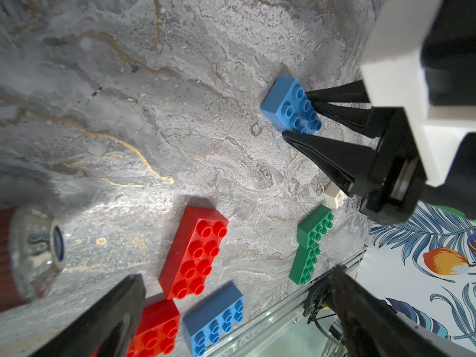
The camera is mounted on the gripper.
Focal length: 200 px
Should the operator aim the camera further right or left to push the small white brick near column 335, row 197 out of the frame sooner? Left
Suppose the picture is rotated 360 degrees. Which side of the gripper would the small white brick near column 335, row 197 then be on, right or left? Right
A pointer held at the blue brick near column 210, row 322 should indicate the green brick near column 314, row 226. Which way in the image does it aim horizontally, right or left? Right
If this photo were mirrored horizontally, which would appear on the right, the blue brick near column 210, row 322 or the green brick near column 314, row 226? The blue brick
Which is safer from a crop that removes the top part of the photo, the blue brick near column 210, row 322 or the green brick near column 314, row 226? The blue brick
